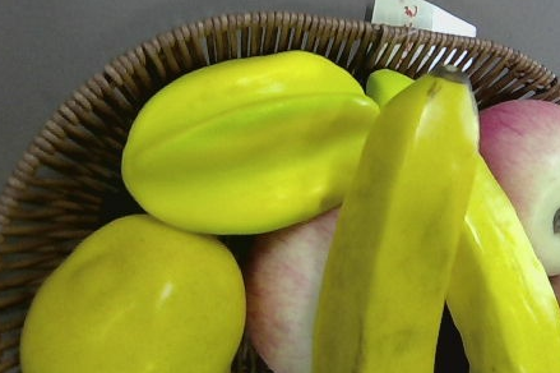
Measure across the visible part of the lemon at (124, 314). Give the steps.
Real span ≈ 7.3 cm
Edges: (27, 314), (245, 314)
Apparent span = 245 - 27 = 218 px
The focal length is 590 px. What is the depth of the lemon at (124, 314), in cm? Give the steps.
Distance from the camera = focal length · real span / apparent span = 590 · 7.3 / 218 = 19.8 cm
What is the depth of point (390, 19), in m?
0.307
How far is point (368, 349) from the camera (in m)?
0.182
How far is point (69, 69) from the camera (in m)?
0.254
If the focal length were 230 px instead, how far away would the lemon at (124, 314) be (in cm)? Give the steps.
Distance from the camera = focal length · real span / apparent span = 230 · 7.3 / 218 = 7.7 cm
